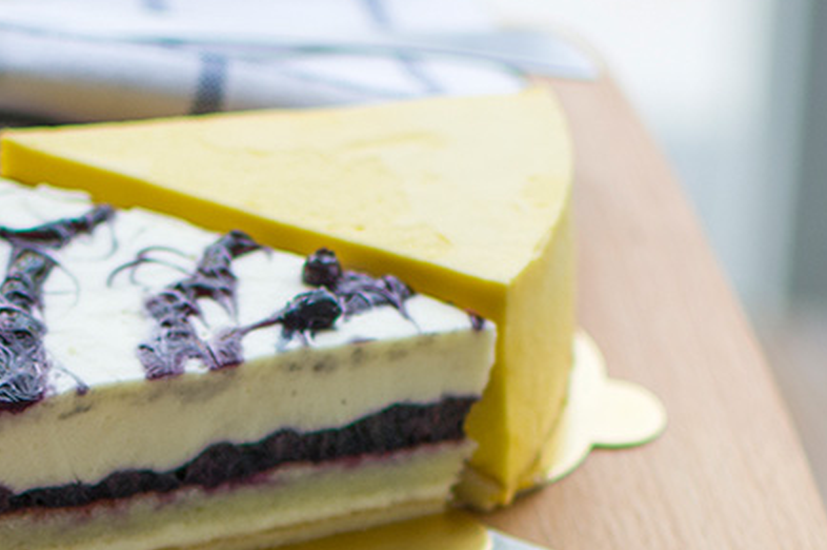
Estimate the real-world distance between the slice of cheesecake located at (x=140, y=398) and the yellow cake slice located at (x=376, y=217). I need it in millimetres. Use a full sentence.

Taking depth into account, the slice of cheesecake located at (x=140, y=398) and the yellow cake slice located at (x=376, y=217) are 72 mm apart.

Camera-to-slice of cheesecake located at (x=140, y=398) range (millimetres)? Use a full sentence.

The depth of the slice of cheesecake located at (x=140, y=398) is 459 mm.

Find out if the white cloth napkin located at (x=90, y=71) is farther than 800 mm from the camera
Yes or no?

No.

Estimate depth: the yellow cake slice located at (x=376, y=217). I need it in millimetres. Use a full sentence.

The yellow cake slice located at (x=376, y=217) sits 501 mm from the camera.

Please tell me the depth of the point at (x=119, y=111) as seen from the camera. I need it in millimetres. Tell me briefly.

The scene depth at the point at (x=119, y=111) is 545 mm.

